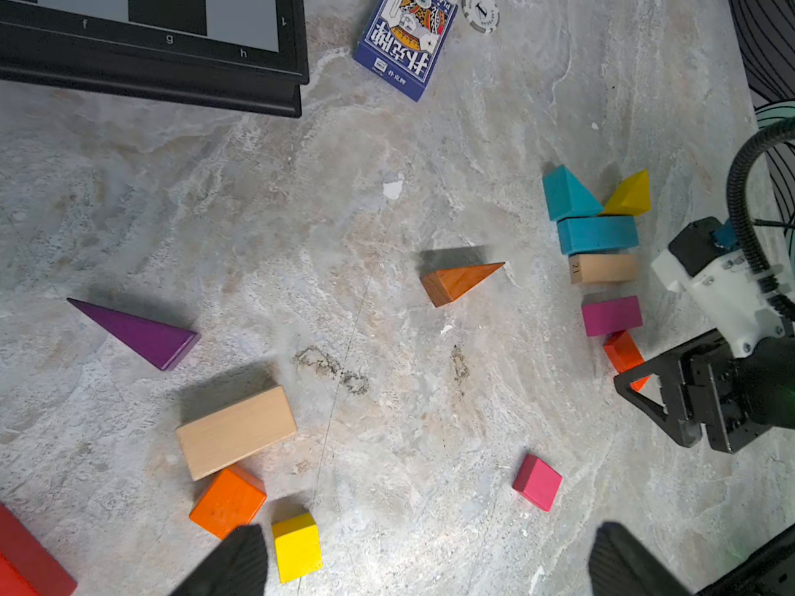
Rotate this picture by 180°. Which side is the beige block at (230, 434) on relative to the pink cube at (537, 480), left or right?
Right
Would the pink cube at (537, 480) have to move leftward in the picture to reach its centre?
Yes
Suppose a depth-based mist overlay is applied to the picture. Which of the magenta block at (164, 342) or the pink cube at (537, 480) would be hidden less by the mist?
The magenta block
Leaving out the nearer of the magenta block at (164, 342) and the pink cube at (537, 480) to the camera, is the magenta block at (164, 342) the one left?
No
